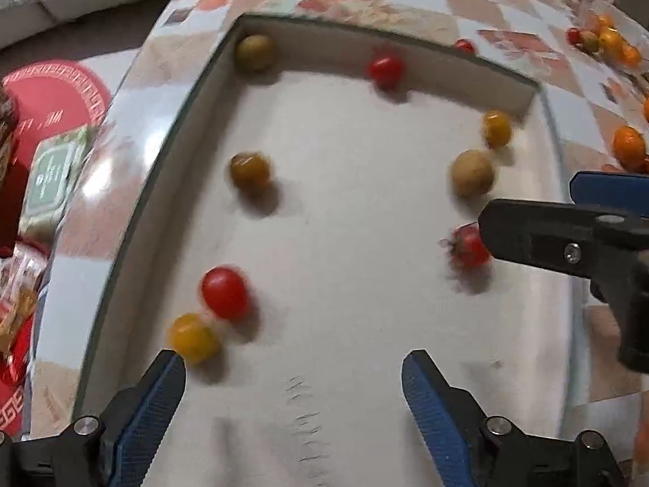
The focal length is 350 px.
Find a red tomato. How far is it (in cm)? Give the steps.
Pixel: (225, 295)
Edges: (206, 273), (246, 313)
Size in the image = √((246 - 206)² + (313 - 273)²) = 57 px
Real size ≈ 2.4 cm
Distance from the camera = focal length × real size / size in the image = 350 × 2.4 / 57 = 14.7 cm
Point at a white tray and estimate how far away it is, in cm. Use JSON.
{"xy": [291, 471], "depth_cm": 13.5}
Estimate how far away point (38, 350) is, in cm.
15.8
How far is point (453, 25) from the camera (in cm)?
23.0
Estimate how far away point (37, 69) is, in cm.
50.5
